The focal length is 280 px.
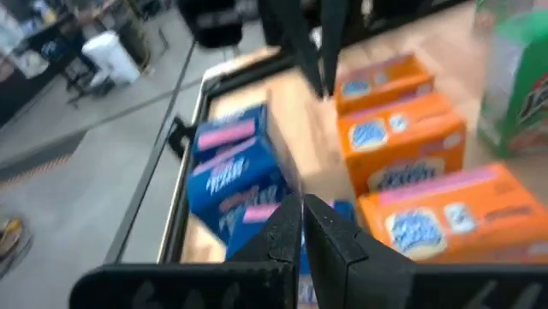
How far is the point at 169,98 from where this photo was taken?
296.7cm

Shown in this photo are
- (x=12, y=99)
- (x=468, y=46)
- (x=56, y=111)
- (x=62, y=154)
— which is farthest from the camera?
(x=12, y=99)

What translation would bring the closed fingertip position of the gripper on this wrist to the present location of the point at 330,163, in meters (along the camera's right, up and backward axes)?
(0.068, 0.010, -0.289)

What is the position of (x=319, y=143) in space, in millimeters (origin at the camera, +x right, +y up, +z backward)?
(68, 21, -436)

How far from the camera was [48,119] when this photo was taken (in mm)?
3880

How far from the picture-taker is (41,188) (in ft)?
8.520

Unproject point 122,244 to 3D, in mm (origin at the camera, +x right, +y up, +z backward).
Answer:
(-100, -57, -180)

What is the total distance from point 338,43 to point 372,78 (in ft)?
0.168

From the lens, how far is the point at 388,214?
0.136 m

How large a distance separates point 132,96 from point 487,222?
3835 millimetres

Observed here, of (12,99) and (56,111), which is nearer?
(56,111)

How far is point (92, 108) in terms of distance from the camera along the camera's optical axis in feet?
11.767

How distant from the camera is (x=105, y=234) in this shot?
6.026ft

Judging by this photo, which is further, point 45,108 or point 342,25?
point 45,108

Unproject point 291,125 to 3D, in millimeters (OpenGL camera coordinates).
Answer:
(27, 55, -492)

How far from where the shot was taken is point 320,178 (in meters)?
0.329

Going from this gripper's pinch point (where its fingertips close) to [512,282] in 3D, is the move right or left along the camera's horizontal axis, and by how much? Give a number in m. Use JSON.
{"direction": "right", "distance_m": 0.020}

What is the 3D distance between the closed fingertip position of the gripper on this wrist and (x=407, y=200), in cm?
6.2

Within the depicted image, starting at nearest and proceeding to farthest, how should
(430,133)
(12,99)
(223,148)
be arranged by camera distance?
(430,133)
(223,148)
(12,99)

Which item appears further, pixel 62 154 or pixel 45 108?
pixel 45 108

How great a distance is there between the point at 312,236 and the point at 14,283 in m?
2.583

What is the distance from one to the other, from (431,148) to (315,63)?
0.297 feet

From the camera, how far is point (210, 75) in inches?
29.59

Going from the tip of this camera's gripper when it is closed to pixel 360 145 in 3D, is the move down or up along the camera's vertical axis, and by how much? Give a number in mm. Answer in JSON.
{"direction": "up", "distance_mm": 26}

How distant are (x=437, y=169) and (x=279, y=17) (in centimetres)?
14.6

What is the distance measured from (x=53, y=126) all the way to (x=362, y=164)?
15.037 feet

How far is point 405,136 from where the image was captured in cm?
16.8
